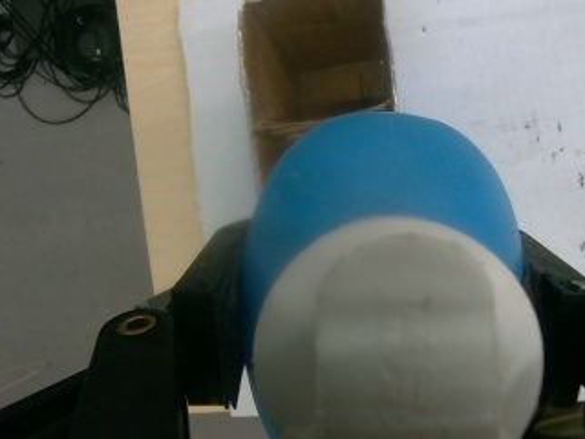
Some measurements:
quick q: the white cap near <397, 333> farther from cam than the box near <320, 74>? Return a boolean.
Answer:
false
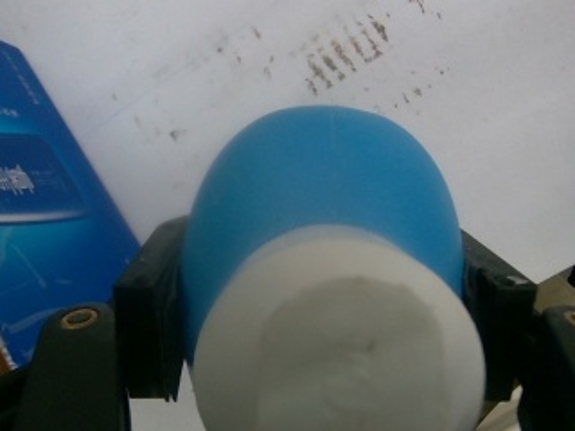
quick q: the bottle near <322, 261> farther from cam than the spot at <554, 35>? Return a boolean.
Answer:
false
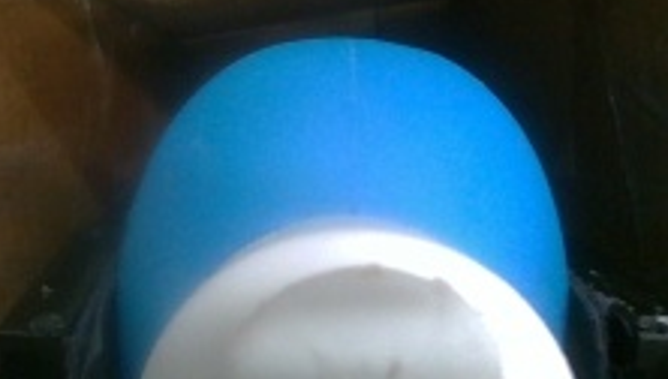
quick q: the spot at <609, 181> farther from cam than the spot at <482, 293>? Return a boolean.
Answer:
true
